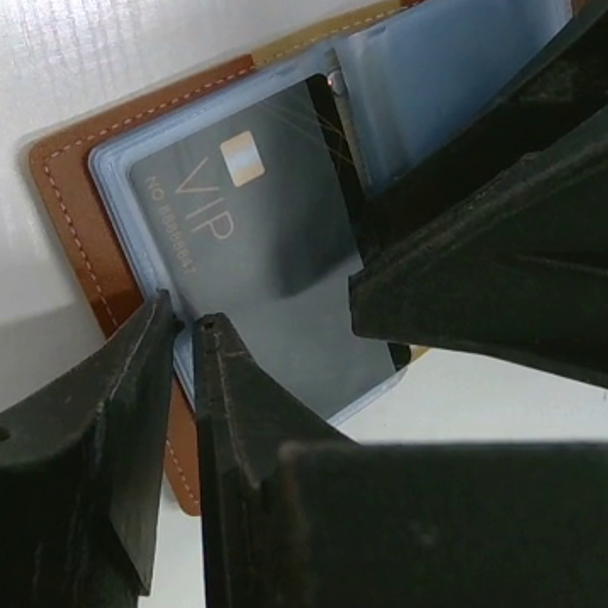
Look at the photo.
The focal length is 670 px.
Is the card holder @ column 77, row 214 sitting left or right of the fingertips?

left

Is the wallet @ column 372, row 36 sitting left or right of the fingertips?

right

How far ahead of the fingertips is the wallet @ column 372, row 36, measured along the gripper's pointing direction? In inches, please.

2.2

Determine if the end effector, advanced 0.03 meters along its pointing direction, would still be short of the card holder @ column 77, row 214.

No

